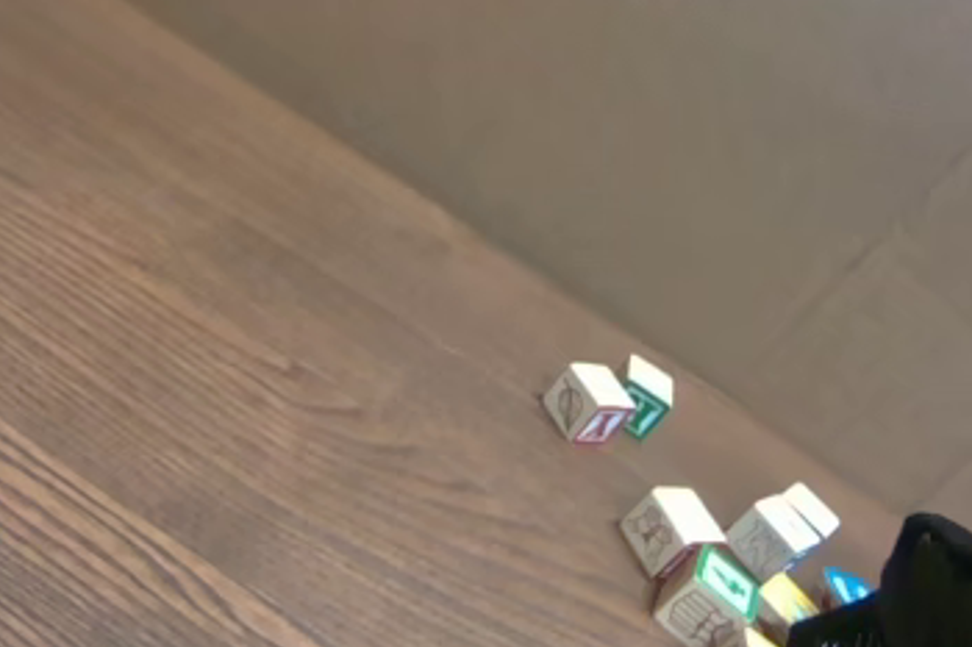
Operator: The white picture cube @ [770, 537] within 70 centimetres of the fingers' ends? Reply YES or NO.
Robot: YES.
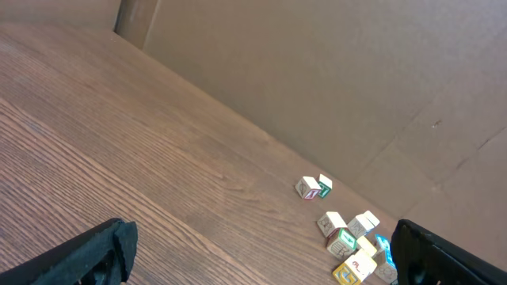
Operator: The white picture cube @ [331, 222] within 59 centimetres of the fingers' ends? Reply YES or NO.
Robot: YES.
